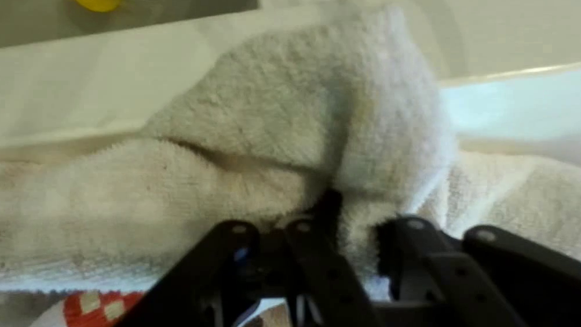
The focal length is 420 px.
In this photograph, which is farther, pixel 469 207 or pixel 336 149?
pixel 469 207

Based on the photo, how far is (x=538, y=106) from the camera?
0.512 feet

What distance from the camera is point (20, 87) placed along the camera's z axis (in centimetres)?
17.1

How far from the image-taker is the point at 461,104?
153 millimetres

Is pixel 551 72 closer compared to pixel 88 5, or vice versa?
pixel 551 72

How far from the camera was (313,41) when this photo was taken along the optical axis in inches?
5.47

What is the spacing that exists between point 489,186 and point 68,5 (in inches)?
20.64

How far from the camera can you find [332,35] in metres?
0.138

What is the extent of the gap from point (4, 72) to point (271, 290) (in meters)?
0.149

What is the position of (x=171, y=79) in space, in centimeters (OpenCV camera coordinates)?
(-4.7, -3.3, 16.5)

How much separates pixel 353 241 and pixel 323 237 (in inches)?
0.46

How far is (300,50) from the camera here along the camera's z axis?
0.458 ft

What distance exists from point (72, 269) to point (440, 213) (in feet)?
0.430

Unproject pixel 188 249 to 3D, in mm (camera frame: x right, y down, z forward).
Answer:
(-35, 29, 145)

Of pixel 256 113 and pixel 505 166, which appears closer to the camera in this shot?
pixel 256 113

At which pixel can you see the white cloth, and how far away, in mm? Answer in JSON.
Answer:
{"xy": [262, 110], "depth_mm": 143}

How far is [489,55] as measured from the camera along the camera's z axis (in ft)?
0.493

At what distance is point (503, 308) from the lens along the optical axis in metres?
0.087
